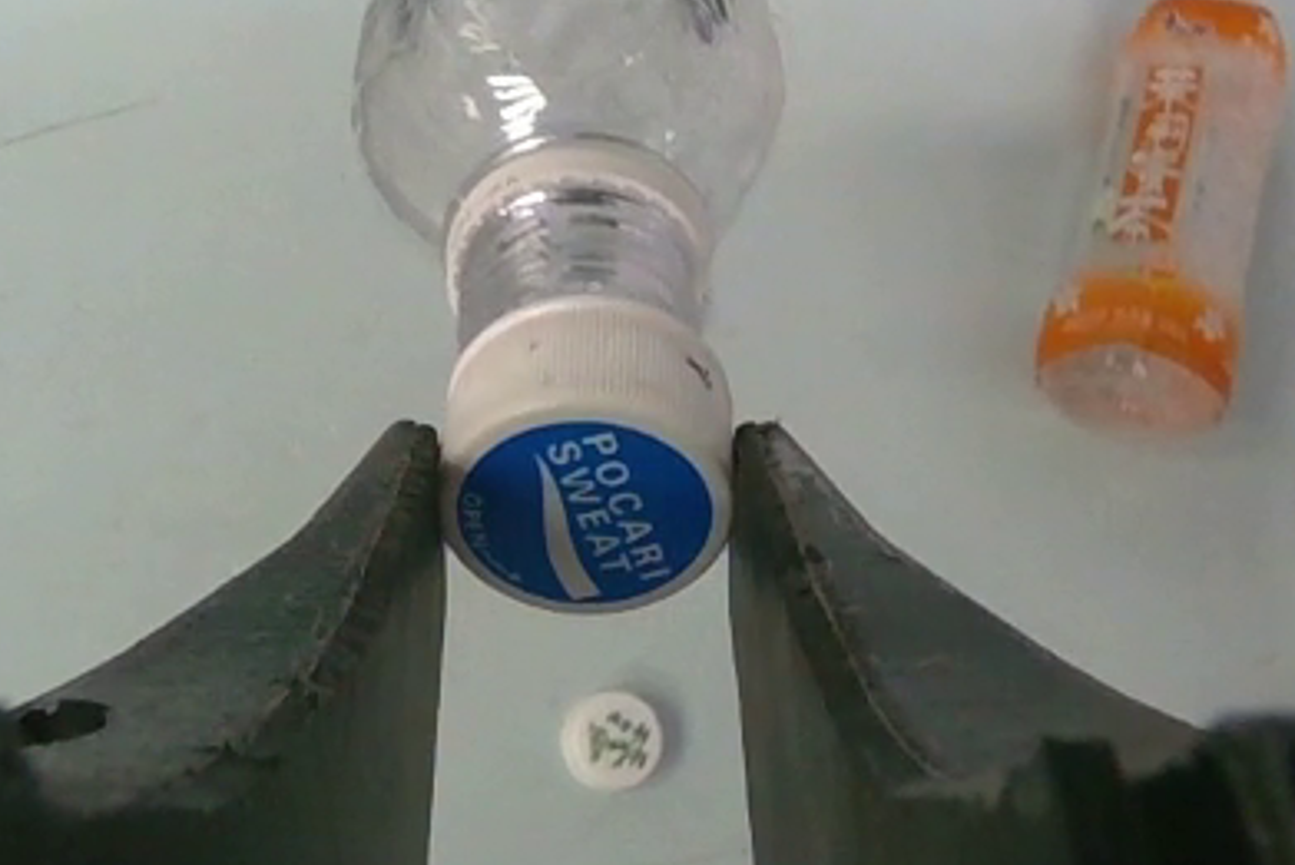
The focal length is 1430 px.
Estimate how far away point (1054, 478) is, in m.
0.524
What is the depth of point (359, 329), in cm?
47.1
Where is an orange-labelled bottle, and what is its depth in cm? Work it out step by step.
Pixel: (1134, 359)
Opposite edges: (1100, 176), (1257, 204)
Size in the image = sqrt((1257 - 1100)^2 + (204 - 176)^2) = 159 px
Actual size ≈ 5.6 cm
Depth = focal length * actual size / size in the image = 1430 * 5.6 / 159 = 50.4 cm
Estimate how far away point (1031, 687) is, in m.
0.080
